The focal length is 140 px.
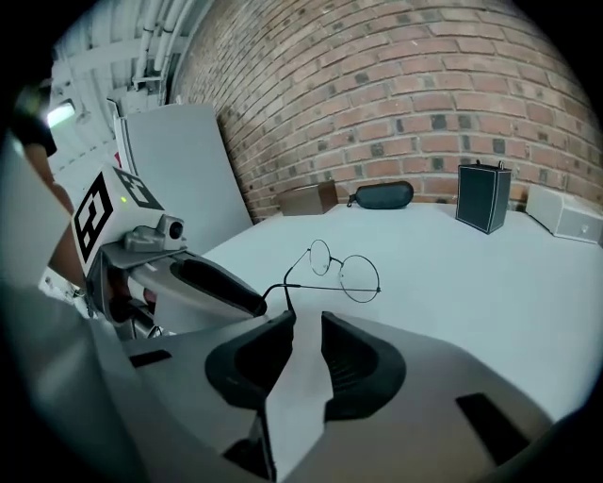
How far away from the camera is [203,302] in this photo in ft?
0.276

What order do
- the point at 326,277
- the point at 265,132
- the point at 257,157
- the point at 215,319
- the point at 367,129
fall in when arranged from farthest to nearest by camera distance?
the point at 257,157
the point at 265,132
the point at 367,129
the point at 326,277
the point at 215,319

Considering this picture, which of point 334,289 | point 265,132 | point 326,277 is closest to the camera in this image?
point 334,289

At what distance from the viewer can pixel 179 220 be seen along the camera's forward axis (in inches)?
4.55

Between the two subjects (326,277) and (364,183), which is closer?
(326,277)

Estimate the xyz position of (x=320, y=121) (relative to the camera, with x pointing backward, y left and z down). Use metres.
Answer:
(-0.413, -0.059, -0.430)

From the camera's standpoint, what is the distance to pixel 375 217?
34.6 cm

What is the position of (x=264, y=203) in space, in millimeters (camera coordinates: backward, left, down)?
(-836, 244, -240)

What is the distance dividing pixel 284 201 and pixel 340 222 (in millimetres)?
268

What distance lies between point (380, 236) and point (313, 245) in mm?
141

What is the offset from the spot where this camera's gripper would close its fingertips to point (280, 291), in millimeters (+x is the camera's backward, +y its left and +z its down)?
(-111, 31, 24)

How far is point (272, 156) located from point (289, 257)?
1.841ft

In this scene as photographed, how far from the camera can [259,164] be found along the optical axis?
69.2cm

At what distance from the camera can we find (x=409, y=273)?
0.169 m

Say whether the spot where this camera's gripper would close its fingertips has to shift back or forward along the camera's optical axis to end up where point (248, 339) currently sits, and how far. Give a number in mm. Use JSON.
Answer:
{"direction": "back", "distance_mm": 44}

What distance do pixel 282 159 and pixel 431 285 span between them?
682 mm

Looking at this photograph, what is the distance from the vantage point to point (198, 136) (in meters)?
0.552

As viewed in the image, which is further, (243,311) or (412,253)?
(412,253)

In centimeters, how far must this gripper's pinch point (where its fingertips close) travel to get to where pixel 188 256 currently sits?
12.7

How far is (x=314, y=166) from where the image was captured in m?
0.529

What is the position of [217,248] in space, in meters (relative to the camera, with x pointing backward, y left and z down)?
(-0.488, 0.328, 0.023)

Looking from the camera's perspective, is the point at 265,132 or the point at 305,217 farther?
the point at 265,132

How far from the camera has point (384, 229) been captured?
28.2 centimetres

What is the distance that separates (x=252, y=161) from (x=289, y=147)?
0.284 metres

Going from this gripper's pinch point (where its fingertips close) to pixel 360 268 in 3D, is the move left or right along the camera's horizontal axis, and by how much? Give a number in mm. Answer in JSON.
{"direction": "right", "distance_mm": 94}

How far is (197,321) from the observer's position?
79 mm

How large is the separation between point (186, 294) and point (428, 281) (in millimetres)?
251
